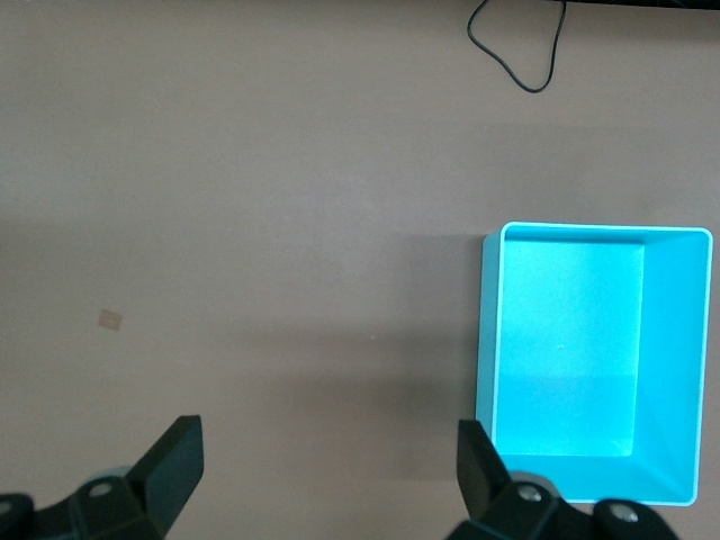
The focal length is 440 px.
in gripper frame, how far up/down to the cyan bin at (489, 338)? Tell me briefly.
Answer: Move 5.8 cm down.
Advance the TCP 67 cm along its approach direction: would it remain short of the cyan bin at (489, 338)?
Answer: No.
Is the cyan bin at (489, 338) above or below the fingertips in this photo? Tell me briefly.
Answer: The cyan bin at (489, 338) appears above the fingertips in the photo.
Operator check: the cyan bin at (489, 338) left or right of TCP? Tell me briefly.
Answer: Confirmed: right.
